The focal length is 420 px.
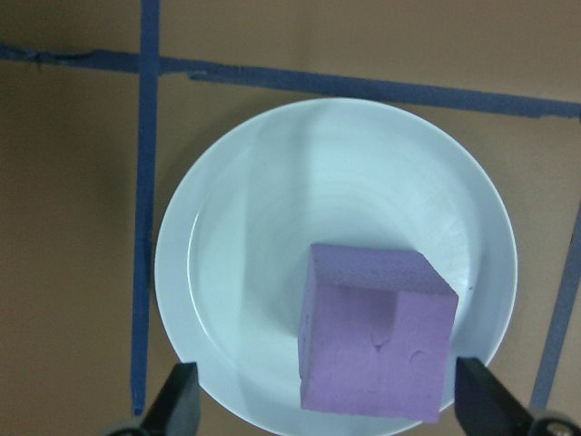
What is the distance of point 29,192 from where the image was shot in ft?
0.770

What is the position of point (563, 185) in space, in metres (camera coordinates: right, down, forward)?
(0.143, -0.017, 0.223)

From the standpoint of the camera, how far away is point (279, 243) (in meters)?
0.230

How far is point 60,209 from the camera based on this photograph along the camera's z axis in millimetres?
236

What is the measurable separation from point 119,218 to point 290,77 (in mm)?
122

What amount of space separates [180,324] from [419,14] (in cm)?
20.5

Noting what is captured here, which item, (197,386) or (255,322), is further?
(255,322)

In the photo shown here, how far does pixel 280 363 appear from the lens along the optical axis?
0.244 meters

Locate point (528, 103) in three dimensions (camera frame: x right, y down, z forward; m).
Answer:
(0.121, -0.059, 0.216)

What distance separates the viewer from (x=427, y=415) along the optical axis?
178mm

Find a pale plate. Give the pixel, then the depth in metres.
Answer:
(236,273), 0.234 metres

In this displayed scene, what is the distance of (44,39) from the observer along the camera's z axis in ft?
0.719

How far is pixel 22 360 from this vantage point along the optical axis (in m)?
0.254

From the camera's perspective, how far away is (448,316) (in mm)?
171

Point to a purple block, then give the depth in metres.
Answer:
(376, 341), 0.173 metres

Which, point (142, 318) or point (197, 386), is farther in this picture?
point (142, 318)

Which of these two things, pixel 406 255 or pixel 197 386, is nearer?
pixel 197 386

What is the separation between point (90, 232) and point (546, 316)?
263 mm
